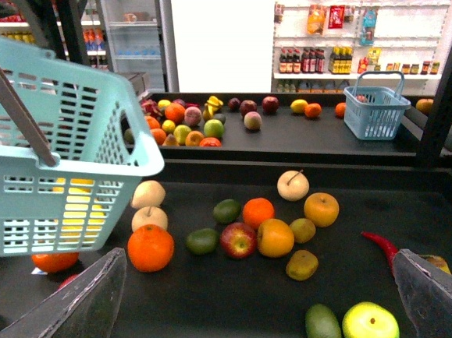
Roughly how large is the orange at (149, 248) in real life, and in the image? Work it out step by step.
True size ≈ 9.6 cm
Endpoints: (133, 232), (167, 265)
Apparent size = √((167 − 133)² + (265 − 232)²) = 47 px
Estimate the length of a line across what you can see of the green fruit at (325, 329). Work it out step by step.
True size ≈ 5.6 cm
Endpoints: (307, 337), (339, 324)
Apparent size = √((339 − 307)² + (337 − 324)²) = 35 px
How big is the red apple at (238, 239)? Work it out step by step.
True size ≈ 7.9 cm
Endpoints: (230, 223), (247, 256)
Apparent size = √((247 − 230)² + (256 − 223)²) = 37 px
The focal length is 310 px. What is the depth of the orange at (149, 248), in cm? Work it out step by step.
Depth = focal length × true size / apparent size = 310 × 9.6 / 47 = 63.3 cm
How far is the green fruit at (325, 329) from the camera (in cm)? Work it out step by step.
Depth = focal length × true size / apparent size = 310 × 5.6 / 35 = 49.6 cm
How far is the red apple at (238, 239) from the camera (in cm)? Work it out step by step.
Depth = focal length × true size / apparent size = 310 × 7.9 / 37 = 66.2 cm
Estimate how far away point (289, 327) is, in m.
0.55
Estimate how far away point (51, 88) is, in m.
0.52
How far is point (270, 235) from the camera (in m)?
0.67
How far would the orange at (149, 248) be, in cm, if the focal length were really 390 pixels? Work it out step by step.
Depth = focal length × true size / apparent size = 390 × 9.6 / 47 = 79.7 cm
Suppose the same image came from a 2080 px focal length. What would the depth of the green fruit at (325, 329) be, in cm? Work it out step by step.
Depth = focal length × true size / apparent size = 2080 × 5.6 / 35 = 332.8 cm
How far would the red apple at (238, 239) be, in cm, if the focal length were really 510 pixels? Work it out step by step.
Depth = focal length × true size / apparent size = 510 × 7.9 / 37 = 108.9 cm
